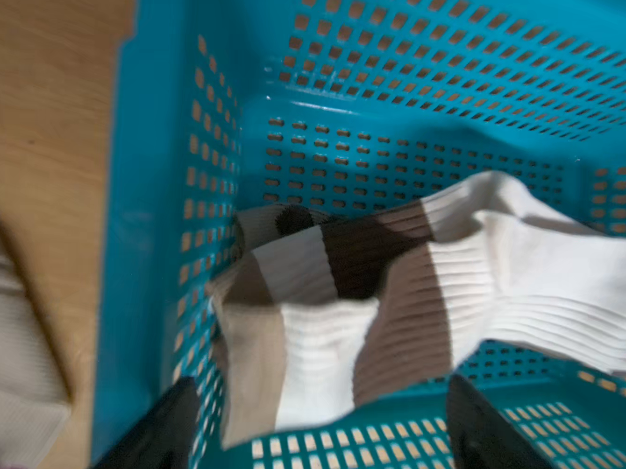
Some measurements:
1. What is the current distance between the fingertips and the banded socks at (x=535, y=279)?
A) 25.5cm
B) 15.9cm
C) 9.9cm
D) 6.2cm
B
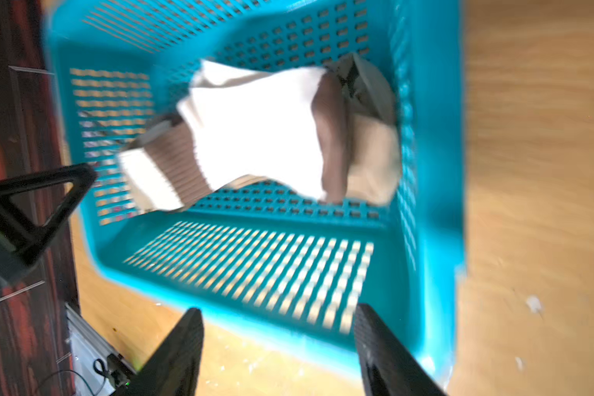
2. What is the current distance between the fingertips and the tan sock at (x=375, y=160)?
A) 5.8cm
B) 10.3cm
B
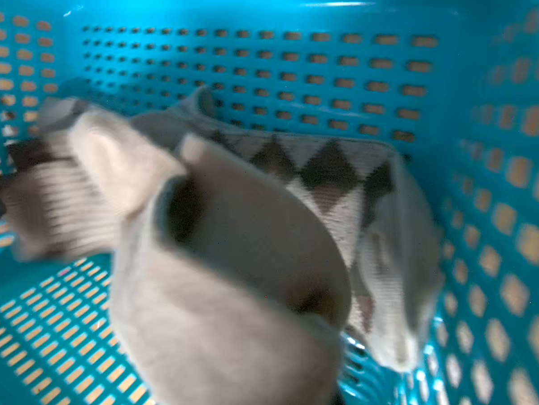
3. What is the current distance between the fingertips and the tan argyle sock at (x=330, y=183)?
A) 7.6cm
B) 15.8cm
A
